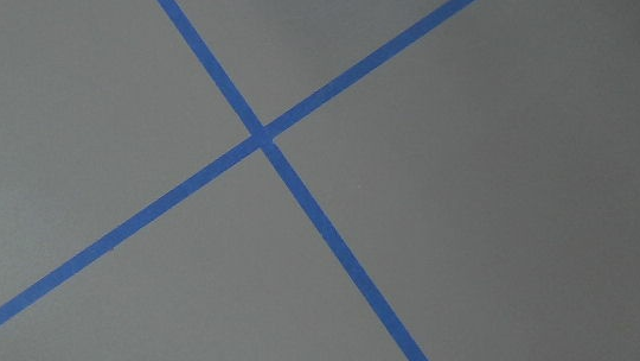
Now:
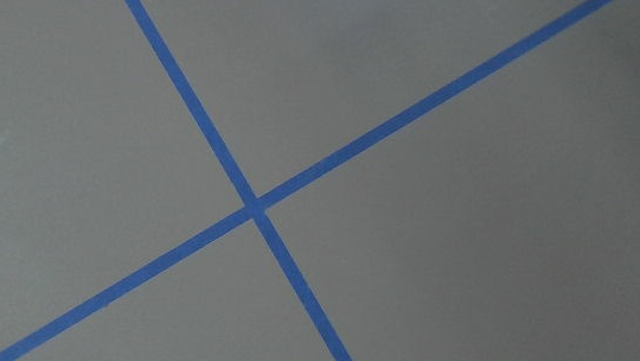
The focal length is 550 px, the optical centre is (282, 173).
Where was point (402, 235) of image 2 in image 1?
[419, 154]
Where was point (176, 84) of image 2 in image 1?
[168, 13]
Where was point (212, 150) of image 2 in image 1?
[212, 79]
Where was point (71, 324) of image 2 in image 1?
[76, 271]
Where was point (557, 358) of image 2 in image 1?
[588, 268]
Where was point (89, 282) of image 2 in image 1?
[92, 225]
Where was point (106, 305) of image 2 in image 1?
[111, 249]
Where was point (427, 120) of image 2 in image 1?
[437, 33]
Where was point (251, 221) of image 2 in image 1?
[259, 150]
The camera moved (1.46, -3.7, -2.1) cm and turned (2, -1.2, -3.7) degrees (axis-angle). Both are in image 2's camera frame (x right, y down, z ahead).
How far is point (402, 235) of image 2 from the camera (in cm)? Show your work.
In image 1: (419, 154)
Lens distortion: small
Corrected for the turn = (419, 154) rotated by (-2, 1.2, 3.7) degrees = (432, 182)
Shift in y = 182 - 235 = -53 px
Pixels from centre = 182 - 173 = 9 px
Depth = (focal length * move down - pixels from centre * move ahead) / shift = (550 * (-3.7) - 9 * (-2.1)) / (-53) = (-2035 - (-18.9)) / (-53) = -2016.1 / (-53) = 38.0 cm
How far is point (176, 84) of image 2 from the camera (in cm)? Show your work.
In image 1: (168, 13)
Lens distortion: small
Corrected for the turn = (168, 13) rotated by (-2, 1.2, 3.7) degrees = (191, 28)
Shift in y = 28 - 84 = -56 px
Pixels from centre = 28 - 173 = -145 px
Depth = (focal length * move down - pixels from centre * move ahead) / shift = (550 * (-3.7) - (-145) * (-2.1)) / (-56) = (-2035 - 304.5) / (-56) = -2339.5 / (-56) = 41.8 cm
